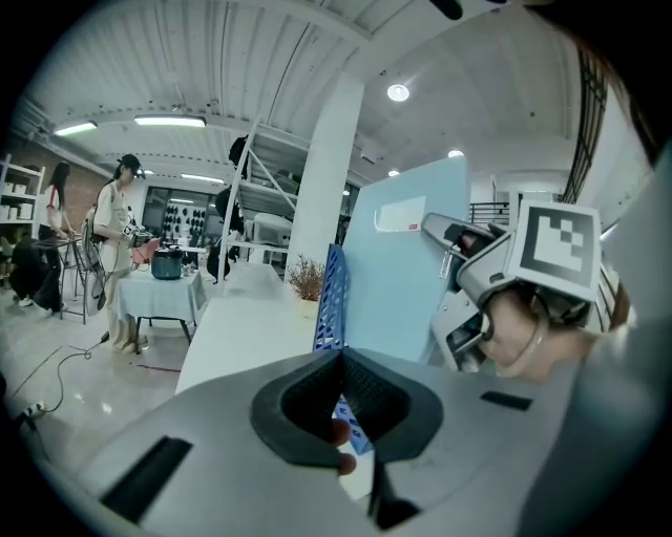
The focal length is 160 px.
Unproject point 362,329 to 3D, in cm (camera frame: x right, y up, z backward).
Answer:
(4.1, -9.8, -24.8)

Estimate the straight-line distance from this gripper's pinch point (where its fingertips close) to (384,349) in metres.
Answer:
0.12

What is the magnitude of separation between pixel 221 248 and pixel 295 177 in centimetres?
82.3

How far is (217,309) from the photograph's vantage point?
1.785 ft

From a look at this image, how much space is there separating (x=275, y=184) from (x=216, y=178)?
4.04m

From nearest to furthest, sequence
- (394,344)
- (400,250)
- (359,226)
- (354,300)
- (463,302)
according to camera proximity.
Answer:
(463,302)
(394,344)
(400,250)
(354,300)
(359,226)

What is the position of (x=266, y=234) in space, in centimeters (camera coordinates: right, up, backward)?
(-55.2, 27.9, -115.4)

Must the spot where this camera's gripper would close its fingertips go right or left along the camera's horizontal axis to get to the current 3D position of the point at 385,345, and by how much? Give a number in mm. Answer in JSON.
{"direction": "right", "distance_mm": 59}

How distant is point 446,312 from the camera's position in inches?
5.31

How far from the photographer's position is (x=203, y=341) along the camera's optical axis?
13.67 inches

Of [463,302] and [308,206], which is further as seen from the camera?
[308,206]

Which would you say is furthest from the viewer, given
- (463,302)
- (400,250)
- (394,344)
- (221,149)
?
(221,149)

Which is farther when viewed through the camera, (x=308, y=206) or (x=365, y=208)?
(x=308, y=206)

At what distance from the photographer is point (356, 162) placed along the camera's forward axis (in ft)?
19.89

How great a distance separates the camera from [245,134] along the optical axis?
1856 mm

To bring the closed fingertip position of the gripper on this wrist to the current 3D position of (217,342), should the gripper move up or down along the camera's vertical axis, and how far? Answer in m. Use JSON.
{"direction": "down", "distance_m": 0.153}

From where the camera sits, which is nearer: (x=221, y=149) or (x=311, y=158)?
(x=311, y=158)

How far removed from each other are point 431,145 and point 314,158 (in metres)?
6.01

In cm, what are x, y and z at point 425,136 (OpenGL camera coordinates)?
(296.7, 449.7, -397.5)

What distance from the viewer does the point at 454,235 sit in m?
0.14

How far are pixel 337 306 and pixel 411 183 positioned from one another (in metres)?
0.26

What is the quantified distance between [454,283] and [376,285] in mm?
116

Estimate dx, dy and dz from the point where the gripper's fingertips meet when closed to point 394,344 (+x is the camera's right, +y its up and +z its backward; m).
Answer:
(0.068, -0.046, -0.083)

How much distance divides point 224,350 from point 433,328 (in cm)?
47.5

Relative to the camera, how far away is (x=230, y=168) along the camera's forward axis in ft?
10.55

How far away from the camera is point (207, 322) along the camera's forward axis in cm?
44.0

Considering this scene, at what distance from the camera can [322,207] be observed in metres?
1.00
